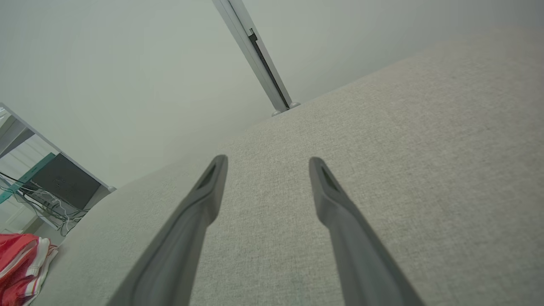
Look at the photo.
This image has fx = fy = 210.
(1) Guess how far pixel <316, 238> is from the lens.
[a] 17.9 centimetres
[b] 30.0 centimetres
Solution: a
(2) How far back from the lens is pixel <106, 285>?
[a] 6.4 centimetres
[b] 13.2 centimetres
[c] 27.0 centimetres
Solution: c
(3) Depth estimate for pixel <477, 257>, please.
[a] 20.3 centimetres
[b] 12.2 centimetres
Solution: b
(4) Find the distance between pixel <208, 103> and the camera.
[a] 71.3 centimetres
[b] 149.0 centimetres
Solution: a
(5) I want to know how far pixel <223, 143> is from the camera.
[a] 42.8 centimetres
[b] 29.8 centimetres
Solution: a
